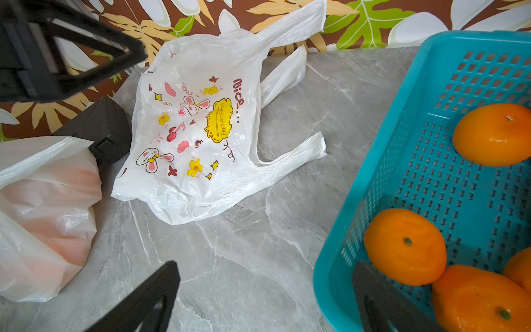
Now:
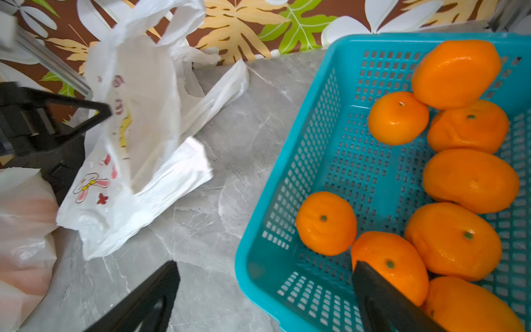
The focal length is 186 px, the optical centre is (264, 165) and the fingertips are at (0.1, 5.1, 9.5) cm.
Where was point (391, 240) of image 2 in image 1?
[501, 283]
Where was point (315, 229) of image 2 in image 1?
[396, 252]
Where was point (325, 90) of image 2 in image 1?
[414, 93]
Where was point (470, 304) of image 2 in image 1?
out of view
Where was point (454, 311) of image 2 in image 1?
out of view
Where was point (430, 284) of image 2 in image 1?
out of view
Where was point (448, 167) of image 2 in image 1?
out of view
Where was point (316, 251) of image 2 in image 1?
[392, 278]
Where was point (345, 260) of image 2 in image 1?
[428, 295]
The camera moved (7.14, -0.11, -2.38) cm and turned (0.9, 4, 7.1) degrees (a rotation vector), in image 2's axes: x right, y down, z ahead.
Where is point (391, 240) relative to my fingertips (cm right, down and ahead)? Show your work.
Same point in image 1: (501, 283)
Lens distortion: small
Without the rotation = (501, 283) rotated by (-0.9, -4, -7.1) degrees = (483, 250)
Disparity in x = 483 - 391 = 92 px
Pixels from centre = 483 - 264 = 219 px
Depth = (focal length × move right - pixels from centre × move ahead) / disparity = (186 × 7.14 - 219 × (-2.38)) / 92 = (1328.04 - (-521.22)) / 92 = 1849.26 / 92 = 20.1 cm
Right of the camera ≈ 13.7 cm
Down from the camera ≈ 7.5 cm
From the fingertips = (right, down, depth) - fingertips = (13.7, 7.5, 20.1) - (0.1, 5.1, 9.5) = (13.6, 2.4, 10.6) cm
Between the fingers? no
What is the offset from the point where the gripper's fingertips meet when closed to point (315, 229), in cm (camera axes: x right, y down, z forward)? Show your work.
Same point in image 1: (396, 252)
Lens distortion: small
Without the rotation = (396, 252) rotated by (-0.9, -4, -7.1) degrees = (387, 236)
Disparity in x = 387 - 315 = 72 px
Pixels from centre = 387 - 264 = 123 px
Depth = (focal length × move right - pixels from centre × move ahead) / disparity = (186 × 7.14 - 123 × (-2.38)) / 72 = (1328.04 - (-292.74)) / 72 = 1620.78 / 72 = 22.5 cm
Right of the camera ≈ 6.2 cm
Down from the camera ≈ 7.2 cm
From the fingertips = (right, down, depth) - fingertips = (6.2, 7.2, 22.5) - (0.1, 5.1, 9.5) = (6.1, 2.1, 13.0) cm
Between the fingers? no
